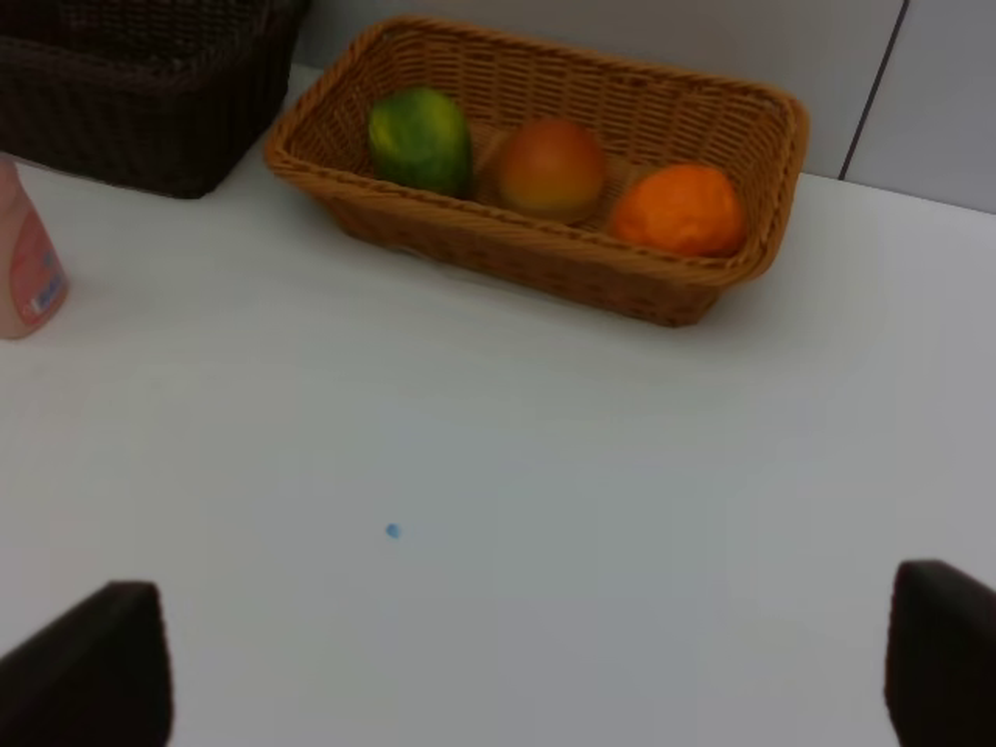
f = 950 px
The light basket at (529, 259) appears at a camera distance of 51.7 cm.
In the photo, the light basket at (529, 259) is found to the right of the gripper.
